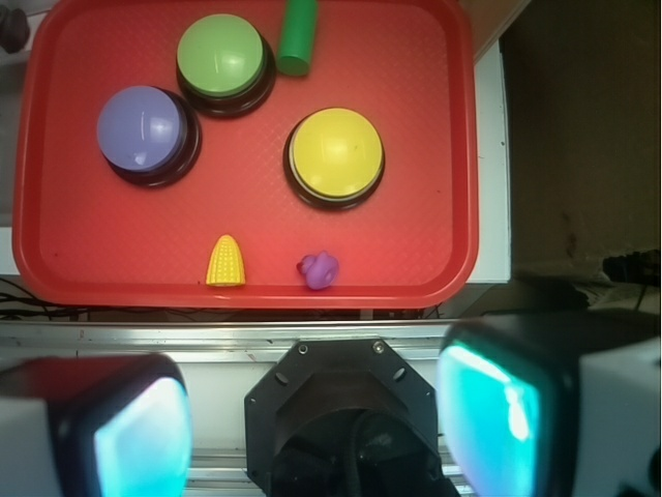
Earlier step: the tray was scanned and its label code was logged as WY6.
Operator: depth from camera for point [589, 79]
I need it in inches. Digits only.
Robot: 11.5
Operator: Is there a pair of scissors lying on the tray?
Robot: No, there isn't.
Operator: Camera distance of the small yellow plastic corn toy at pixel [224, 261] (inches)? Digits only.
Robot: 10.8
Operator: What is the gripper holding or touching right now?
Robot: The gripper is not holding or touching anything.
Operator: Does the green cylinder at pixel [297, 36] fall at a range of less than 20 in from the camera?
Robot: Yep.
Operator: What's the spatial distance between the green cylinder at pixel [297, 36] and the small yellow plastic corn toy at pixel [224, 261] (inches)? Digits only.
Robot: 7.8
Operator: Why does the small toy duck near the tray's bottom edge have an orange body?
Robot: The small duck-like toy is actually purple, not orange.
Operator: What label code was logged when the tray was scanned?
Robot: WY6
